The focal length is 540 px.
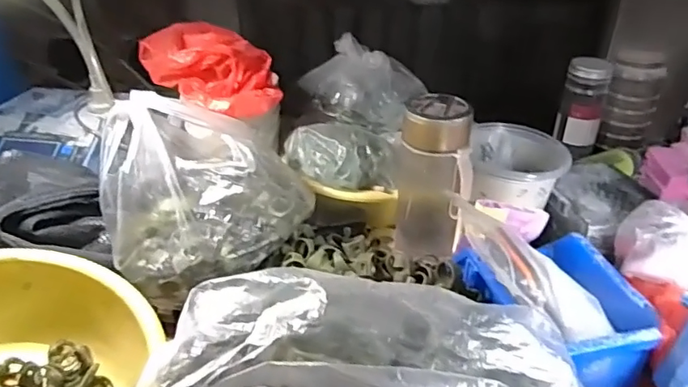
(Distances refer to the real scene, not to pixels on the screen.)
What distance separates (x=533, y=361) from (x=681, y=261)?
23.5cm

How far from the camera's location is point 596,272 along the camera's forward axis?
50.2 centimetres

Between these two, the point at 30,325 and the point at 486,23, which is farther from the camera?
the point at 486,23

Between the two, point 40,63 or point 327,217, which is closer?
point 327,217

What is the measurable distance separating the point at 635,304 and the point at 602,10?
1028mm

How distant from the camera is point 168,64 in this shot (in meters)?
0.607

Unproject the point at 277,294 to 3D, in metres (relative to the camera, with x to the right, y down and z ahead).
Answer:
(-0.049, 0.073, 0.393)

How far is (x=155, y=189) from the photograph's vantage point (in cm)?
50.4

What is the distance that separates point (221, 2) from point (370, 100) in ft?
2.975

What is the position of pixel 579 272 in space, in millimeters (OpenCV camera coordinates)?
(228, 76, 522)

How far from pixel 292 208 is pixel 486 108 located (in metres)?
0.904

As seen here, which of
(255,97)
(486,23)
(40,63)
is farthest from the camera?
(486,23)

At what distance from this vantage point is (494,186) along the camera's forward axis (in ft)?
1.831

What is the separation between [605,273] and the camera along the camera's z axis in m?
0.492

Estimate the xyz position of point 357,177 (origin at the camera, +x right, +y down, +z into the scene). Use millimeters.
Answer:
(15, -18, 600)

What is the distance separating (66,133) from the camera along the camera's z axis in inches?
26.03

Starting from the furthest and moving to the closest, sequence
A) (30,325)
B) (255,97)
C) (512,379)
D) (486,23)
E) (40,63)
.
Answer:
(486,23) > (40,63) > (255,97) > (30,325) > (512,379)

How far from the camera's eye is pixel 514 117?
133.0 centimetres

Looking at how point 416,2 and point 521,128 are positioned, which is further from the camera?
point 416,2

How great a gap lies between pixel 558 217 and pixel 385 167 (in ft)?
0.642

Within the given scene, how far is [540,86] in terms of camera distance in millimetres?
1315

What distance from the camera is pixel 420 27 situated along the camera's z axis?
4.165ft

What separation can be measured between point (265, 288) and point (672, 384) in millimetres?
316
